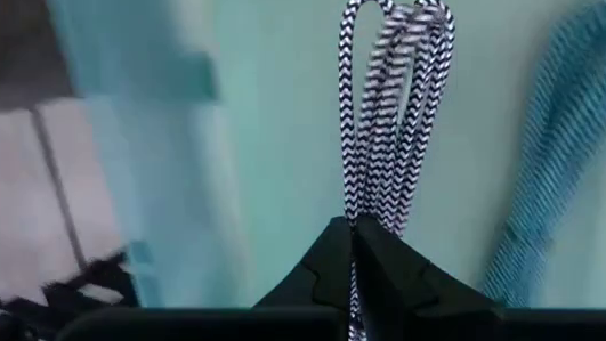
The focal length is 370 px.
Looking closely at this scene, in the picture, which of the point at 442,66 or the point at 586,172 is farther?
the point at 586,172

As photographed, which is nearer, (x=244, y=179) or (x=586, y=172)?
(x=586, y=172)

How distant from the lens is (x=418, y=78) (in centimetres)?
9.6

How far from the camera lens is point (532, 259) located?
0.143 meters

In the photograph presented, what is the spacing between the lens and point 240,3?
0.171m

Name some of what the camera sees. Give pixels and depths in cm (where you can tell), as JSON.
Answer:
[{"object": "green tray", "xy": [279, 97], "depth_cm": 17.6}, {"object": "teal cable", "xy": [563, 144]}, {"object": "black-and-white braided cable", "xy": [390, 110]}]

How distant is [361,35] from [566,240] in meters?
0.114

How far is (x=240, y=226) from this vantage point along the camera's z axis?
0.212 metres

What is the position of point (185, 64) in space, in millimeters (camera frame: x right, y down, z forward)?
(-62, -56, 197)

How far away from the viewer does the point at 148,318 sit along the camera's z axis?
0.036 m

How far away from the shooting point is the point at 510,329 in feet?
0.113

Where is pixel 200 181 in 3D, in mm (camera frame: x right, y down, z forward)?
(-59, 7, 216)

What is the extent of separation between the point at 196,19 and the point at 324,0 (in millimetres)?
70

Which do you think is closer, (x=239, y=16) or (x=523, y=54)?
(x=523, y=54)

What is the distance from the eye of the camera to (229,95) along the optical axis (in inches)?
7.45

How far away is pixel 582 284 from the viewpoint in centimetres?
14.2

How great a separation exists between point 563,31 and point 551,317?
0.122m
